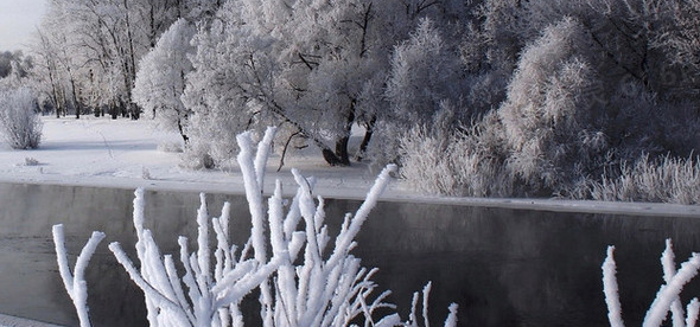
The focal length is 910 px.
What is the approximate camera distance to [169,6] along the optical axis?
3360cm

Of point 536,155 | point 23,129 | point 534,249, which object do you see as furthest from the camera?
point 23,129

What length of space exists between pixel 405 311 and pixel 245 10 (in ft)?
47.2

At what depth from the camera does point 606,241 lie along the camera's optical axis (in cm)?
1007

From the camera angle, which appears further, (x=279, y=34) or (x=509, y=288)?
(x=279, y=34)

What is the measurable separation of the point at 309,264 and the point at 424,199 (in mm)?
12098

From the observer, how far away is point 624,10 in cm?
1628

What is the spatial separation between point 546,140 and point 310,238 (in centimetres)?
1317

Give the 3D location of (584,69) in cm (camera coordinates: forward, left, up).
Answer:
(1445, -354, 143)

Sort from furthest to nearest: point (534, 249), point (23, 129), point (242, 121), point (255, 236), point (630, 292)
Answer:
point (23, 129) > point (242, 121) > point (534, 249) > point (630, 292) > point (255, 236)

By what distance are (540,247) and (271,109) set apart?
28.8ft

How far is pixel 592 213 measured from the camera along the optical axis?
12407 mm

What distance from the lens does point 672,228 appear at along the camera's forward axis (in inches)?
433

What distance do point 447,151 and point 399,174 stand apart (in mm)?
1097

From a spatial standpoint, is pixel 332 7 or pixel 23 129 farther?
pixel 23 129

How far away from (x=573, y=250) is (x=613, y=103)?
645 centimetres

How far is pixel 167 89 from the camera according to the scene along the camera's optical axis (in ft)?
65.0

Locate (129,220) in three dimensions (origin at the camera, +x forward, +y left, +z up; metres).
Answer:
(11.32, 2.79, -0.73)

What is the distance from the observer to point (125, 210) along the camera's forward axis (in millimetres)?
12244

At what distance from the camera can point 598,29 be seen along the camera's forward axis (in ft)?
53.3

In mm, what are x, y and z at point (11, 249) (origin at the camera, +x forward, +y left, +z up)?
(9092, 3508, -888)

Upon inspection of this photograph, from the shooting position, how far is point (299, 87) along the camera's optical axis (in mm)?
18412
